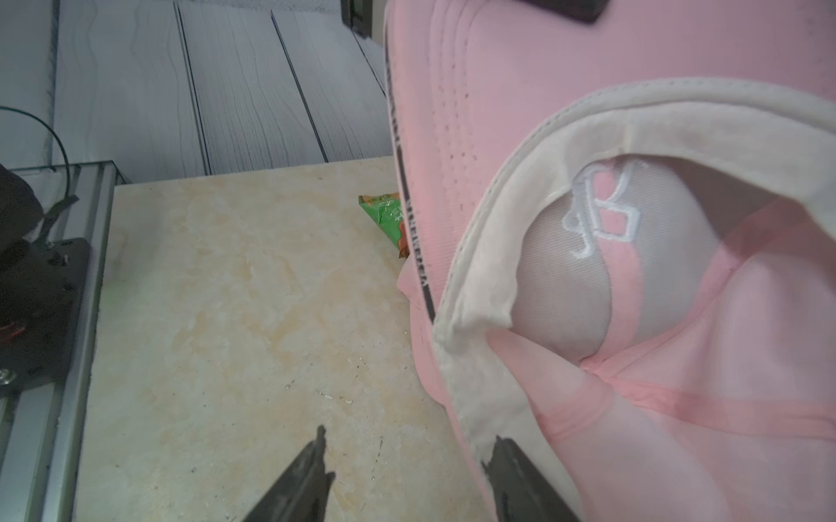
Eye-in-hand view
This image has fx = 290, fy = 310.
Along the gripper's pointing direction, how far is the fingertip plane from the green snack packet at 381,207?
383 millimetres
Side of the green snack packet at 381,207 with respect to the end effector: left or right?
left
